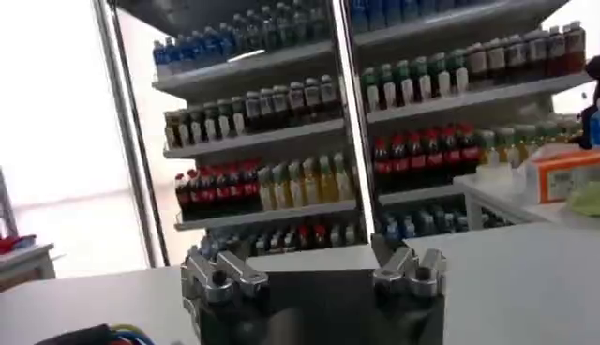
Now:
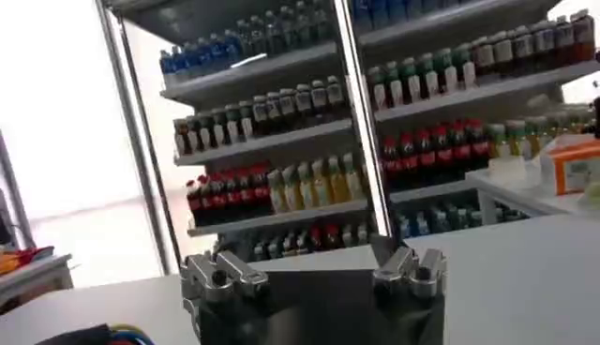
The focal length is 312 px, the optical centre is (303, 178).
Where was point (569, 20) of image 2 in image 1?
[562, 31]
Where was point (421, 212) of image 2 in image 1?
[409, 215]
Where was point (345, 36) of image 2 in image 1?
[341, 36]
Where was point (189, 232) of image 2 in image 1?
[176, 226]
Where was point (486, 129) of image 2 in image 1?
[476, 135]
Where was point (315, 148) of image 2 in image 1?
[306, 147]
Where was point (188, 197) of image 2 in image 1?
[177, 191]
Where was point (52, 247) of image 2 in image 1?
[33, 236]
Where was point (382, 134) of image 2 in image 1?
[373, 135]
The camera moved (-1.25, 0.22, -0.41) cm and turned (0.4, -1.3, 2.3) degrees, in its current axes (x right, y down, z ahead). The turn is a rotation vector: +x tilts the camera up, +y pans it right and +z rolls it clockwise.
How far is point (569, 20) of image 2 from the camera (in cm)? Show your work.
Match in image 1: (562, 31)
Lens distortion: small
With the camera's turn undone = (562, 31) rotated by (-0.4, 1.3, -2.3) degrees = (567, 20)
Disparity in x = 567 - 569 = -2 px, too small to triangulate
Depth by eye ≈ 117.2 cm
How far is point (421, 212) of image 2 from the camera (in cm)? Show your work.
Match in image 1: (409, 215)
Lens distortion: small
With the camera's turn undone = (409, 215) rotated by (-0.4, 1.3, -2.3) degrees = (419, 213)
Disparity in x = 419 - 421 = -2 px, too small to triangulate
Depth by eye ≈ 145.6 cm
